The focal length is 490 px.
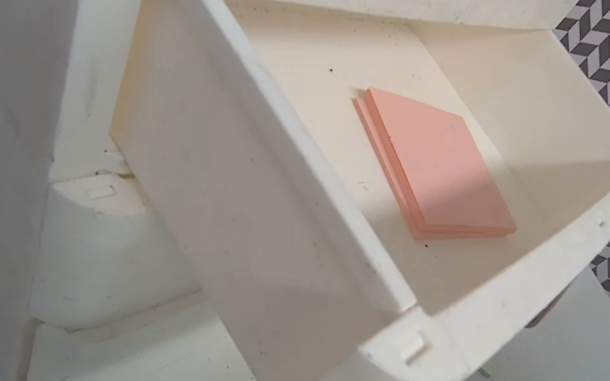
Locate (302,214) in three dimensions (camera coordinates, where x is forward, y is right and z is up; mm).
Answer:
(110, 0, -6)

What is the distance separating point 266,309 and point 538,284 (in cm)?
7.3

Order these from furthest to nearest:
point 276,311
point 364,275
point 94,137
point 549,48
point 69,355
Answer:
point 549,48 > point 69,355 > point 94,137 > point 276,311 > point 364,275

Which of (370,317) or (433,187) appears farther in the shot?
(433,187)

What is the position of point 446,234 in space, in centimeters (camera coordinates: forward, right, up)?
(22.9, 7.0, -2.1)

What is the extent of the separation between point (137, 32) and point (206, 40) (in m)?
0.028

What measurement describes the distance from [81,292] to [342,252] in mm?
132

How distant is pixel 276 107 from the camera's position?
0.108 metres

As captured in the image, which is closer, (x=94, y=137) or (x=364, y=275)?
(x=364, y=275)

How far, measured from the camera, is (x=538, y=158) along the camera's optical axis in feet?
0.958

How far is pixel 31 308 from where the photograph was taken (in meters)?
0.202

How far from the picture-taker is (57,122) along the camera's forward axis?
144 millimetres

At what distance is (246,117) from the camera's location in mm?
115

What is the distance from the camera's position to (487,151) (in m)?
0.302

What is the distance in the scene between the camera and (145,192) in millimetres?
170

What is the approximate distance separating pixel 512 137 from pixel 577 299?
0.391 metres

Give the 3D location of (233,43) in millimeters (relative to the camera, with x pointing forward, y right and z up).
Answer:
(113, -14, 29)

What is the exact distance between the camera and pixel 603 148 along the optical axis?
26.7cm

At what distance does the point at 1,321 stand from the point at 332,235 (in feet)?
0.643

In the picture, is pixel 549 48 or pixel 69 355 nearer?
pixel 69 355

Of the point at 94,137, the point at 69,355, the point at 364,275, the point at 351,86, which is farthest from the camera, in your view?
the point at 351,86

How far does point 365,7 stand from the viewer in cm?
15.2

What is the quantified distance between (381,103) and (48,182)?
0.154 meters
